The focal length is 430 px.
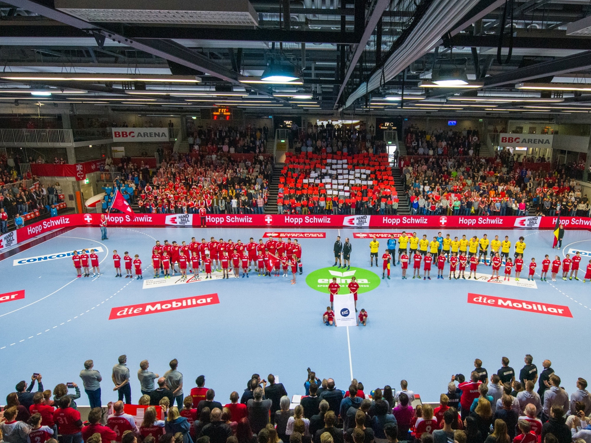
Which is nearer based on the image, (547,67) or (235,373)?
(547,67)

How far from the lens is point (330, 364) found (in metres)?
10.0

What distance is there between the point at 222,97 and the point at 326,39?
11724mm

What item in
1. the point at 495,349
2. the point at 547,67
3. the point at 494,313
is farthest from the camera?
the point at 494,313

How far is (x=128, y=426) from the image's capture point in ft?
19.8

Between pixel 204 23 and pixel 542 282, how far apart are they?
15.4 metres

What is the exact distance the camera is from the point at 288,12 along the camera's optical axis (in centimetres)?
546

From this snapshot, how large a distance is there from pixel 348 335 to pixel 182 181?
19.1m

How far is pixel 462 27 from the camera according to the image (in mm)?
4184

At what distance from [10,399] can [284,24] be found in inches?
256

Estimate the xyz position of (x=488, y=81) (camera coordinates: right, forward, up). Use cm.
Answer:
(401, 854, 288)

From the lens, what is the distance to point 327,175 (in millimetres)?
28056

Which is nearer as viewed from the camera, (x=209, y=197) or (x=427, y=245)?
(x=427, y=245)

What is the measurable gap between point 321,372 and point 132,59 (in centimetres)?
1006

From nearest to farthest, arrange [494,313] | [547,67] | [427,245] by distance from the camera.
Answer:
[547,67] < [494,313] < [427,245]

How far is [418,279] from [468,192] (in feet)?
38.9

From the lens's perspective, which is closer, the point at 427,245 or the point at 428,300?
the point at 428,300

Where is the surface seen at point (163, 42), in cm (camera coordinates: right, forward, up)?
(-166, 585, 231)

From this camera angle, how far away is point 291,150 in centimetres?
3283

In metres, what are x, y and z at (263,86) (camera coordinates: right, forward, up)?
(-0.85, 12.98, 3.99)

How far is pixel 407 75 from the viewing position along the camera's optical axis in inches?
543

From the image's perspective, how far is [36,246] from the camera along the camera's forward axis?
21142 mm

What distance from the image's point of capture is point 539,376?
7.74 m
